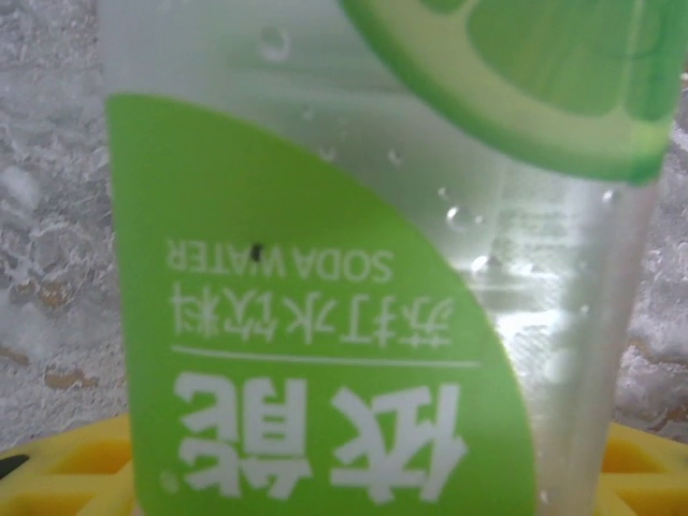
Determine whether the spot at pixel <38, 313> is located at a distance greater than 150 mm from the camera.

No

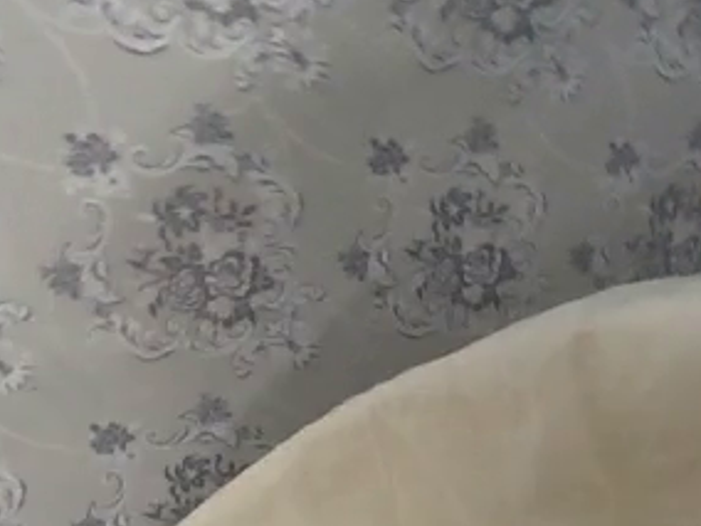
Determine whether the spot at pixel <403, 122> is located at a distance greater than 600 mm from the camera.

No

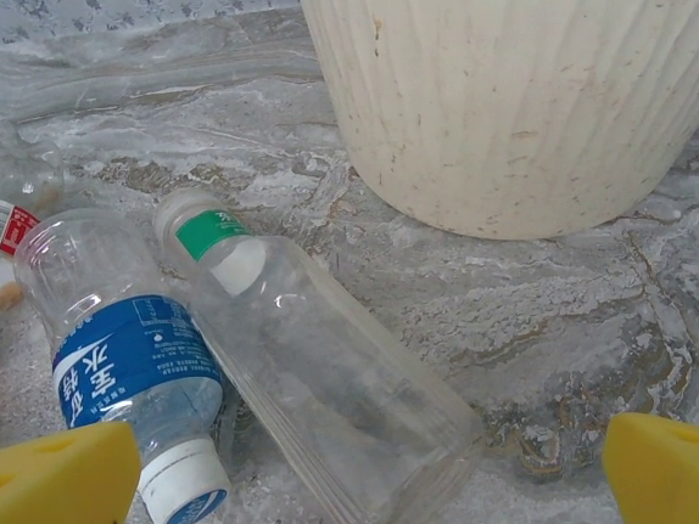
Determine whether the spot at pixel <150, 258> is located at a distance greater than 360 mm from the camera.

No

